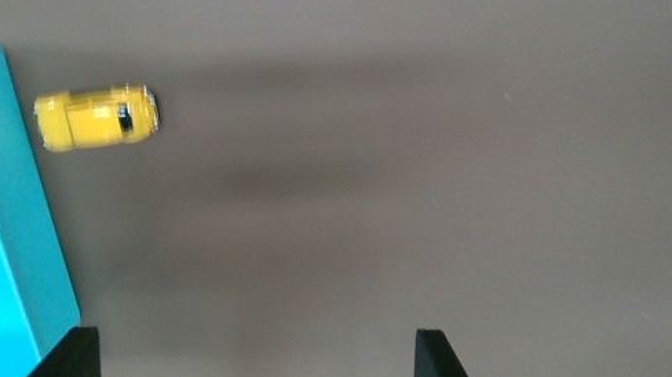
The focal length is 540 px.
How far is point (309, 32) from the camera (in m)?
0.469
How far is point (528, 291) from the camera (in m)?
0.564
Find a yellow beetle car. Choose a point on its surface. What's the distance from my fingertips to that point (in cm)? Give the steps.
Where the fingertips would meet: at (259, 340), depth ≈ 16.4 cm
Yellow beetle car: at (113, 116), depth ≈ 46.3 cm
Forward = object depth - fingertip depth = 46.3 - 16.4 = 29.9 cm
Right of the fingertips ≈ -14.6 cm
Down from the fingertips ≈ -8.2 cm
Total distance = sqrt(forward^2 + right^2 + down^2) = sqrt(29.9^2 + (-14.6)^2 + (-8.2)^2) = 34.3 cm
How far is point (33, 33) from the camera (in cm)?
46.6
